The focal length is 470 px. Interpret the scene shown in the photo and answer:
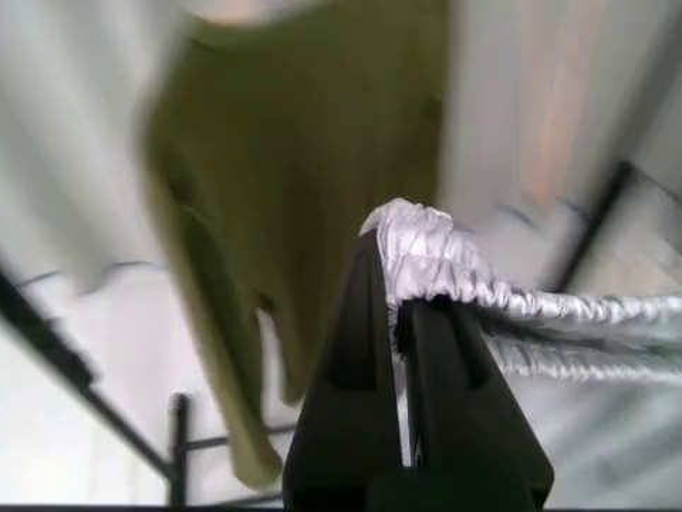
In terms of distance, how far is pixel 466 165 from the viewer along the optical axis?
1.345m

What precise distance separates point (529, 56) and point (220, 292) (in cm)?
110.2

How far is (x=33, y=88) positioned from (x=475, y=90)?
39.47 inches

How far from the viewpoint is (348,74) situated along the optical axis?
0.391m

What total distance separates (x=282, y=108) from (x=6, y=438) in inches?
45.38

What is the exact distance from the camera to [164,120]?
0.254 meters

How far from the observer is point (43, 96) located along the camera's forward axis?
951 millimetres

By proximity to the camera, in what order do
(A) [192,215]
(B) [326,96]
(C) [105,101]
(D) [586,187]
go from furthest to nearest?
(D) [586,187]
(C) [105,101]
(B) [326,96]
(A) [192,215]

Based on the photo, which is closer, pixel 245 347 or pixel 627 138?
pixel 245 347

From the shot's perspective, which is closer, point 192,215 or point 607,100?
point 192,215

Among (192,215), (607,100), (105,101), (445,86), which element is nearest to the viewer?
(192,215)

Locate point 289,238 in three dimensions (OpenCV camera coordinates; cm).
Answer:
(-4.4, -1.5, 39.6)

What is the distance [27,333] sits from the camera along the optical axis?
0.540m

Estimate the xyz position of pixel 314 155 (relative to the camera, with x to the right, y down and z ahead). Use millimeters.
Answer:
(-21, -85, 391)

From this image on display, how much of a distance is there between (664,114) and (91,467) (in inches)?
71.40

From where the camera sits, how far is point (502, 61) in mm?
1121

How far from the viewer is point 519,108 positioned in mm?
1244

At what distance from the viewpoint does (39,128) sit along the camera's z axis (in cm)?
100.5

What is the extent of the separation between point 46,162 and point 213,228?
98.0 centimetres

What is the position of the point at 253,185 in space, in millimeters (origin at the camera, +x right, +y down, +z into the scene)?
(-63, -51, 336)

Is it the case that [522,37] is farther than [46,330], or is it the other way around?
[522,37]

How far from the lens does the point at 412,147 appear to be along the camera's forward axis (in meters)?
0.559

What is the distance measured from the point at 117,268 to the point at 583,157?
1.451 meters
